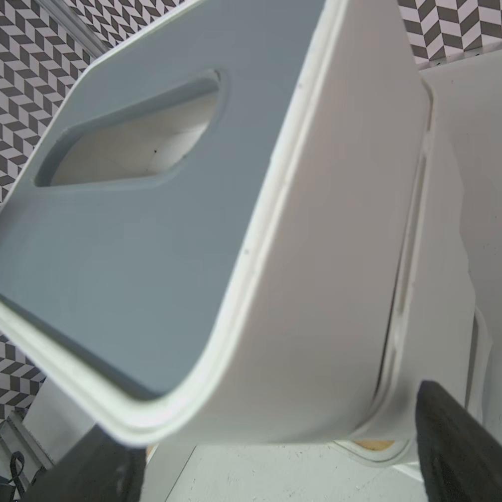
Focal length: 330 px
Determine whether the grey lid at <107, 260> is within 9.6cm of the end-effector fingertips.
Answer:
Yes.
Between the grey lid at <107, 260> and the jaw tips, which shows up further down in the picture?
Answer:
The jaw tips.
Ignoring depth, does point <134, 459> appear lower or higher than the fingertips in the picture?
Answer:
Lower.
